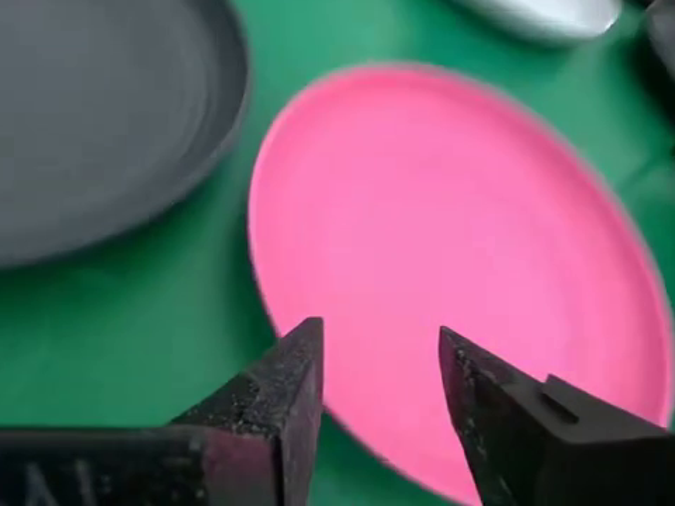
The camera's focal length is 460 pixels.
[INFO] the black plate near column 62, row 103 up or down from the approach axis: up
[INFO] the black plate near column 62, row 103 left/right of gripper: left
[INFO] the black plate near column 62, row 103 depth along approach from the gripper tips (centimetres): 8
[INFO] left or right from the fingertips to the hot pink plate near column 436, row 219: right
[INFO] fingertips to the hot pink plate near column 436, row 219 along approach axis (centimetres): 10
